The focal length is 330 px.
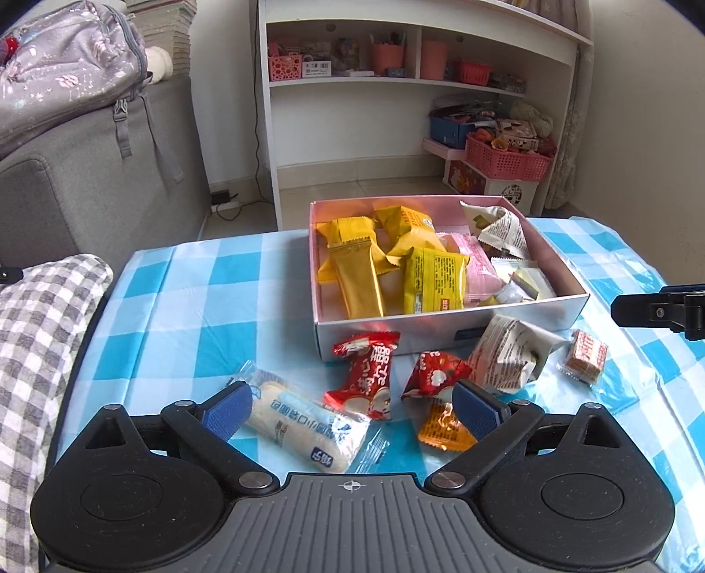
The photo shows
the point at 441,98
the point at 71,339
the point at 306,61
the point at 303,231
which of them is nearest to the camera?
the point at 71,339

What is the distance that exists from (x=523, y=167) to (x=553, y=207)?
0.26 metres

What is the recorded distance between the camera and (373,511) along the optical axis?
52mm

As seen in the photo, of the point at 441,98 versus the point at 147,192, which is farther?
the point at 441,98

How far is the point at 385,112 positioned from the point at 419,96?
6.34 inches

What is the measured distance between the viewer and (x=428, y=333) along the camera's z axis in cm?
25.3

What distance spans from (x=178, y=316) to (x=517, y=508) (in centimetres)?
32.1

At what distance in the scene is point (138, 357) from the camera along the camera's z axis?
255 millimetres

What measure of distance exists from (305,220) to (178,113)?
0.54 meters

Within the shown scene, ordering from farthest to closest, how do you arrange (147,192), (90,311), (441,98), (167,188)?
(441,98)
(167,188)
(147,192)
(90,311)

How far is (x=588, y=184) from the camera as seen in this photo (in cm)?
93.2

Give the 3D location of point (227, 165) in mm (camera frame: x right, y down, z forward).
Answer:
(-462, -511, 1069)

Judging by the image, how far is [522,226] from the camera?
0.35m

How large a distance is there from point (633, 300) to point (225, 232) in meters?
1.06

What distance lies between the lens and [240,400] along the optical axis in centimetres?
12.0

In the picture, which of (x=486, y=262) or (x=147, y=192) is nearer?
(x=486, y=262)

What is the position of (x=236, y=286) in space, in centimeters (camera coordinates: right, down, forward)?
(-12.1, -1.9, 32.6)

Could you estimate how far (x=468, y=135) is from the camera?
1019 mm

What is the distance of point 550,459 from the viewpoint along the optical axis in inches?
2.38

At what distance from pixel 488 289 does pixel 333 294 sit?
151mm

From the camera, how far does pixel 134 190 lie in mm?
467

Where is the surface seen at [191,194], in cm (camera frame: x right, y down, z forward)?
(-46.6, -31.7, 82.8)

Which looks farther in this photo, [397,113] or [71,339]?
[397,113]
